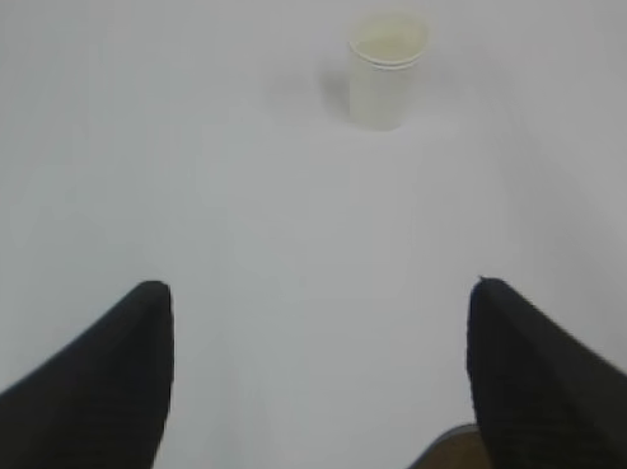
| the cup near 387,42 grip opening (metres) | 0.055 |
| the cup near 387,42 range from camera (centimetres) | 53.2 |
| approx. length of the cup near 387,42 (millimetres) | 99 |
